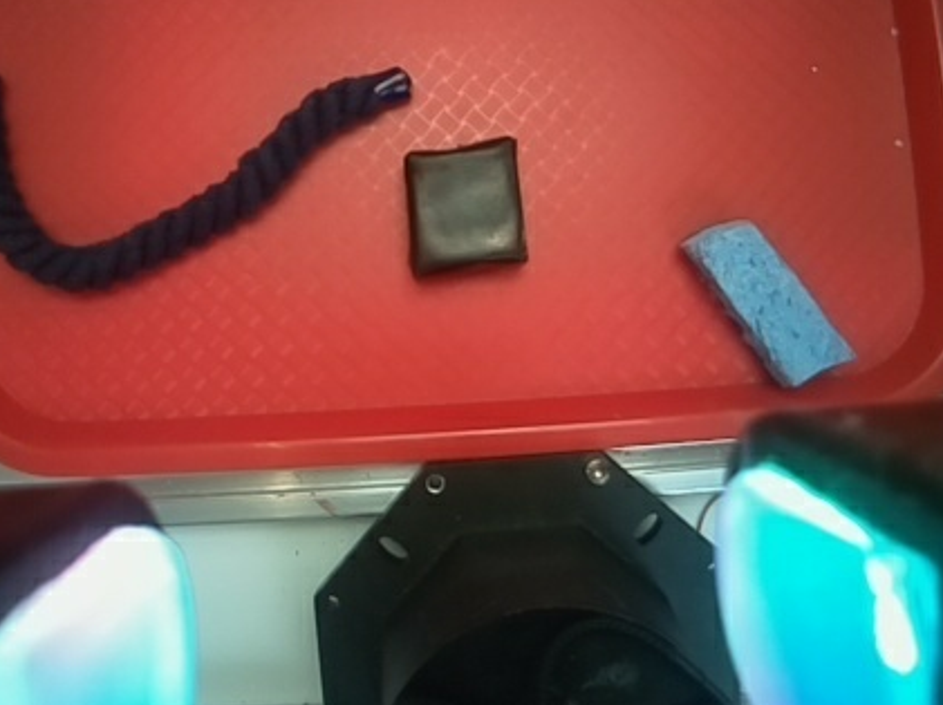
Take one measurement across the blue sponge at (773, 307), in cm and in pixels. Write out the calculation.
Actual span ≈ 6.7 cm
Opposite edges: (717, 227), (818, 372)
Apparent span = √((818 − 717)² + (372 − 227)²) = 177 px
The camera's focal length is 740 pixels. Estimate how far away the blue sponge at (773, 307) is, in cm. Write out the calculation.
Depth = focal length × actual span / apparent span = 740 × 6.7 / 177 = 28.0 cm
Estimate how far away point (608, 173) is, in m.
0.294
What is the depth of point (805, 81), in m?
0.298
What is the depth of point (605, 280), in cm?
29.2
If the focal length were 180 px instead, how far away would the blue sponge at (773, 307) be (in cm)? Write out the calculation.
Depth = focal length × actual span / apparent span = 180 × 6.7 / 177 = 6.8 cm
